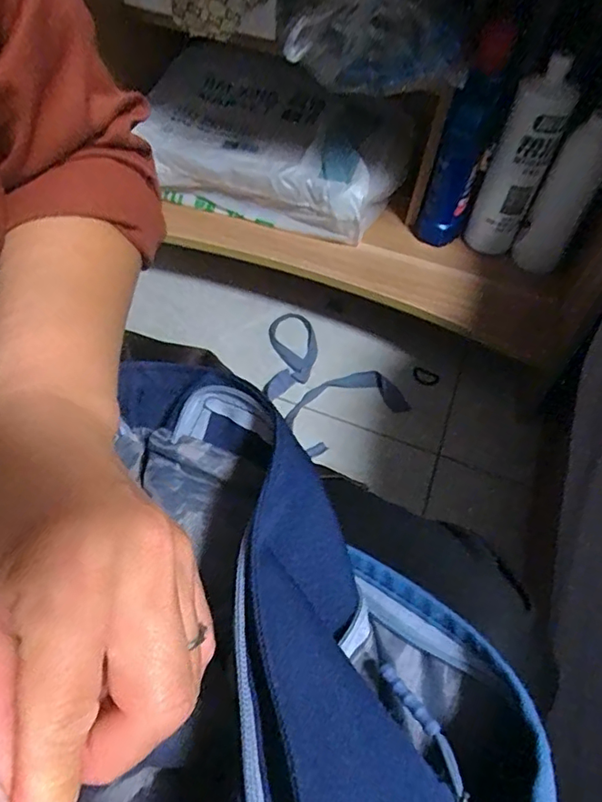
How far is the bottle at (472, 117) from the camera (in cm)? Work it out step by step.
Endpoints: (507, 17), (429, 244)
Physical size ≈ 31.9 cm
Size in pixels = √((507 − 429)² + (244 − 17)²) = 240 px
Focal length ≈ 530 px
Distance = focal length × physical size / size in pixels = 530 × 31.9 / 240 = 70.4 cm
